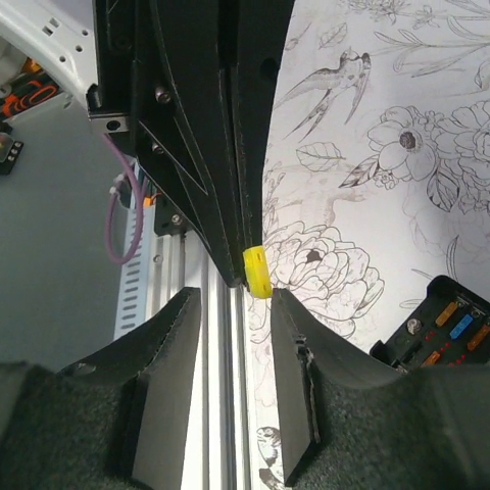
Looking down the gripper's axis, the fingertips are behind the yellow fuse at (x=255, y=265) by 0.01 m.
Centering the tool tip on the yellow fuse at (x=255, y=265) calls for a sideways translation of 0.01 m to the right.
